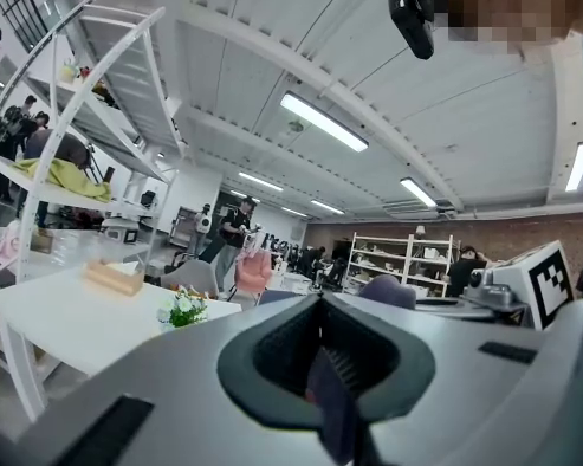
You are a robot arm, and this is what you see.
- depth reading for the spot at pixel (253, 89): 2.0 meters
- camera depth of the spot at pixel (291, 285): 4.2 meters
- camera depth of the spot at pixel (462, 156): 1.8 meters
- the spot at pixel (322, 170)/the spot at pixel (440, 186) farther from lens: the spot at pixel (322, 170)
- depth reading for the spot at pixel (395, 140): 1.9 meters
- measured depth of the spot at pixel (331, 71): 1.4 meters
